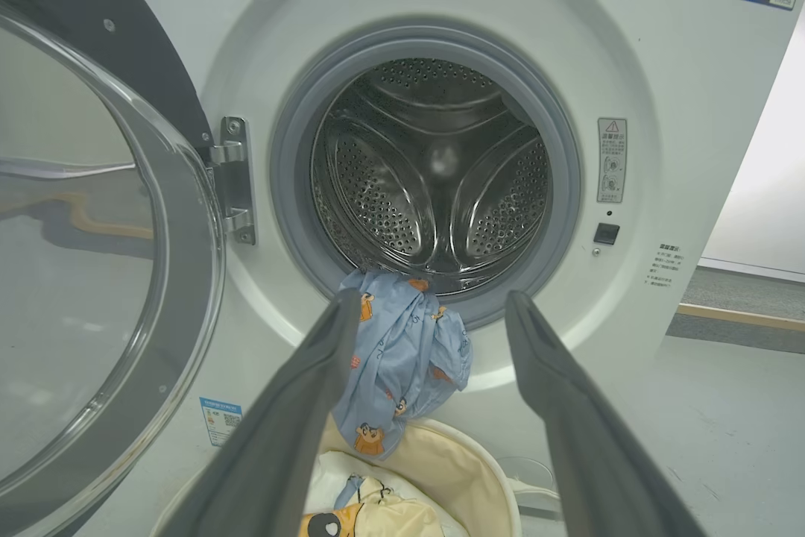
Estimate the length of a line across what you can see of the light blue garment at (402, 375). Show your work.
Physical size ≈ 19.1 cm
Edges: (398, 441), (409, 283)
Size in pixels = √((409 - 398)² + (441 - 283)²) = 158 px
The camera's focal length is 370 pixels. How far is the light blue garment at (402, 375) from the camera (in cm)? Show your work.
Depth = focal length · physical size / size in pixels = 370 · 19.1 / 158 = 44.7 cm
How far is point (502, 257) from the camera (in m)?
0.455
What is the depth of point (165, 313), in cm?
29.5
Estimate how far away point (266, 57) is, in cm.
34.4
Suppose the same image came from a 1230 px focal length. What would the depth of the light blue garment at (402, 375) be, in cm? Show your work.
Depth = focal length · physical size / size in pixels = 1230 · 19.1 / 158 = 148.7 cm
